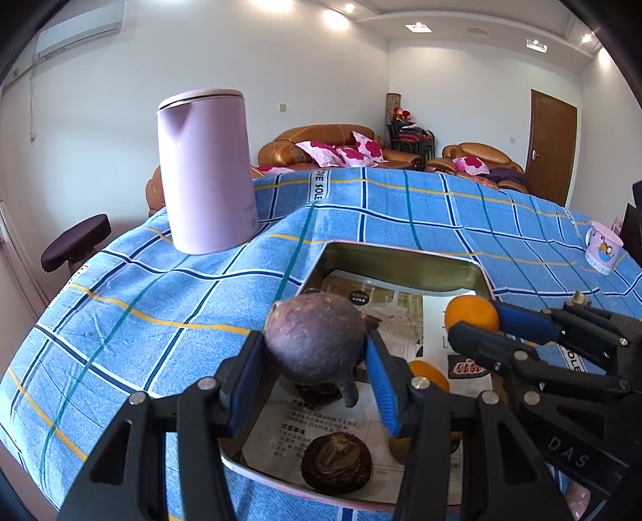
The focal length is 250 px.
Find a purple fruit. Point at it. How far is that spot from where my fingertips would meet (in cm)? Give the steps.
Where the fingertips would meet: at (313, 338), depth ≈ 13.1 cm
Purple fruit: at (315, 333), depth ≈ 10.0 cm
Ahead = object depth - fingertip depth = 10.0 - 13.1 = -3.1 cm
Right of the fingertips ≈ 0.1 cm
Down from the fingertips ≈ -1.0 cm
Distance = √(ahead² + right² + down²) = √((-3.1)² + 0.1² + (-1.0)²) = 3.3 cm
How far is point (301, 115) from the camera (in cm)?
245.7
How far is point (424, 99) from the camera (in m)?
3.10
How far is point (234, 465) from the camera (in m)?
0.07
